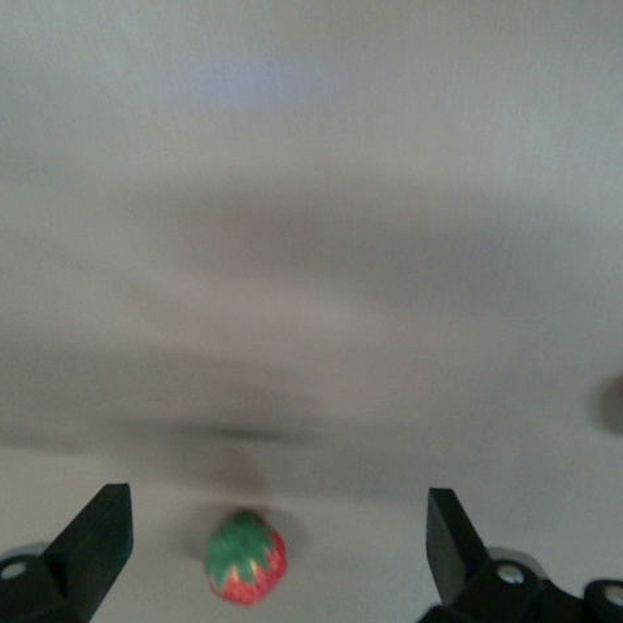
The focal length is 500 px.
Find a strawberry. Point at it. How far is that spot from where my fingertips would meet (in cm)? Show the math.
Where the fingertips would meet: pixel (284, 496), depth ≈ 16.4 cm
Strawberry: pixel (245, 565), depth ≈ 18.8 cm
Ahead = object depth - fingertip depth = 18.8 - 16.4 = 2.4 cm
Right of the fingertips ≈ -1.6 cm
Down from the fingertips ≈ 3.5 cm
Total distance = √(ahead² + right² + down²) = √(2.4² + (-1.6)² + 3.5²) = 4.5 cm
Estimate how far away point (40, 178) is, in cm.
15.5
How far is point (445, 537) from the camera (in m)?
0.125
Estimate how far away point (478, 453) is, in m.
0.211
